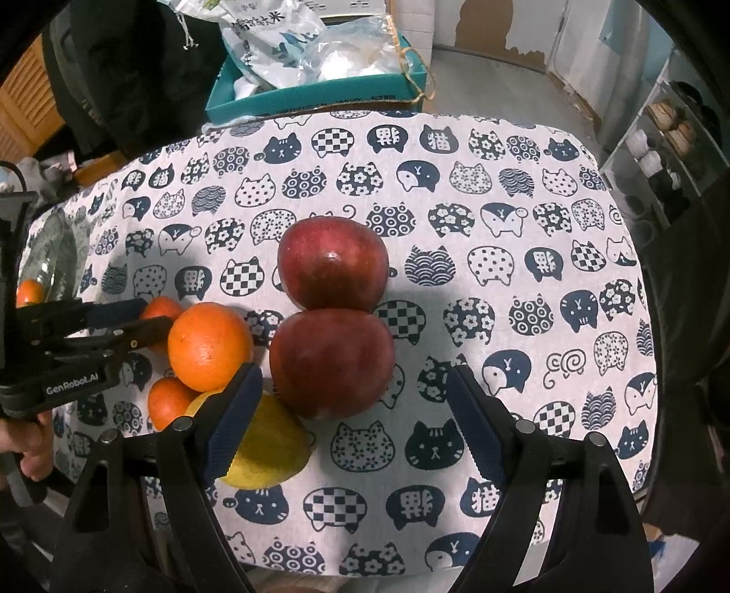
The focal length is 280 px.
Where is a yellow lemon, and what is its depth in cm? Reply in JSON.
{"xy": [272, 451], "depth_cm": 12.8}
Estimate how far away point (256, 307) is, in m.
0.216
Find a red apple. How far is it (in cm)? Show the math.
Position in the image: (333, 262)
Edge pixels: (277, 261), (388, 265)
Size in the image = sqrt((388 - 277)**2 + (265 - 261)**2) = 111 px
True size ~ 6.7 cm
Distance = focal length * true size / size in the image = 280 * 6.7 / 111 = 16.9 cm
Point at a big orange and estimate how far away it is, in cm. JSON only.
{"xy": [209, 340], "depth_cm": 15.5}
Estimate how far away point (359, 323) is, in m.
0.141
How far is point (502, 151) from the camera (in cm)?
23.3
